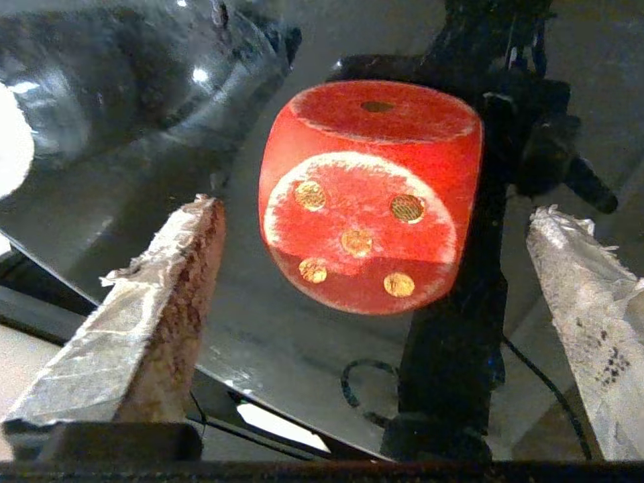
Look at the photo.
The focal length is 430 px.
Tell me if the point at [550, 444] is beyond 10cm from the camera. Yes
Can you tell how far the point at [490, 30] is from the camera? (Unit: cm) No need to be exact. Just the number. 12
what depth is the point at [451, 351] at
(Unit: cm) No need to be exact. Just the number. 18
Tell me if the point at [246, 187] is farther away than the point at [504, 138]. Yes
Estimate depth: the point at [187, 186]. (Unit: cm) No need to be exact. Just the number. 18
What is the Euclidean distance between the point at [246, 187] and the point at [224, 175]? (Unit: cm) No need to be exact. Just the number. 1
